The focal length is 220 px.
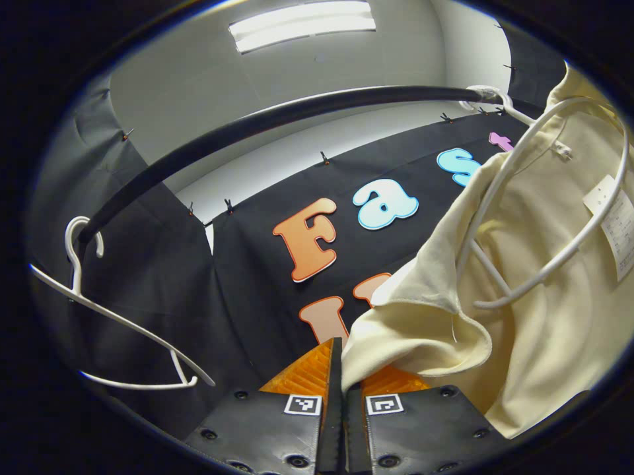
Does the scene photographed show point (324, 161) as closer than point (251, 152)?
Yes

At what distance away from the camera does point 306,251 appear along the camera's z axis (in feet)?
2.444

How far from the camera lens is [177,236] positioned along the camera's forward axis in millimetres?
694

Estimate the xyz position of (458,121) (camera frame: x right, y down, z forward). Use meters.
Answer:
(0.680, -0.681, 0.726)

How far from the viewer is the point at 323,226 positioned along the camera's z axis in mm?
772

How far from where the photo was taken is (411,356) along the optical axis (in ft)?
0.288

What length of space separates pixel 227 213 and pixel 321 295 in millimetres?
682

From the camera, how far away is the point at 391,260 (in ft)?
1.989

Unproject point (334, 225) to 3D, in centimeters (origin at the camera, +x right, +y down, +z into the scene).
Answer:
(6.3, -5.0, 76.1)

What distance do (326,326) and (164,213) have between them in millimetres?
736

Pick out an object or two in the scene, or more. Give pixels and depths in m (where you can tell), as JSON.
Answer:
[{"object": "empty white hanger", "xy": [120, 316]}, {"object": "cream garment", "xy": [549, 284]}, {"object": "black rail", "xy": [265, 122], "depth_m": 0.118}]

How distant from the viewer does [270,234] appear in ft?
2.762

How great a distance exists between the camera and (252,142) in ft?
4.678

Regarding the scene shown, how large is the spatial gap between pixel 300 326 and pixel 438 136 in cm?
104.5

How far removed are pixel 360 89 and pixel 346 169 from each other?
819 millimetres

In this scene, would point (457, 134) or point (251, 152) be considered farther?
point (251, 152)

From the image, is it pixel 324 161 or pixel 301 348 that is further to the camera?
pixel 324 161

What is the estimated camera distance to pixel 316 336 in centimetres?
59.1
